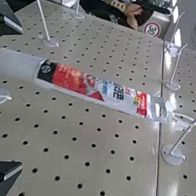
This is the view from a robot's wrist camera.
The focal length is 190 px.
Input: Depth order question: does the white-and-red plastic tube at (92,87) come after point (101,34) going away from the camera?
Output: no
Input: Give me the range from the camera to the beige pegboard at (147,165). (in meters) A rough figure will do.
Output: Roughly 0.26 meters.
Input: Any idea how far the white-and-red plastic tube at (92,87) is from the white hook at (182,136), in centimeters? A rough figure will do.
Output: They're about 14 centimeters apart.
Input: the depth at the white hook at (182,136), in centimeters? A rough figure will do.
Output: Estimated at 24 centimeters.
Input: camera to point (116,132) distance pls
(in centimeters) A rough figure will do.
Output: About 29 centimeters from the camera.
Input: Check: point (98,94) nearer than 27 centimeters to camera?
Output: yes
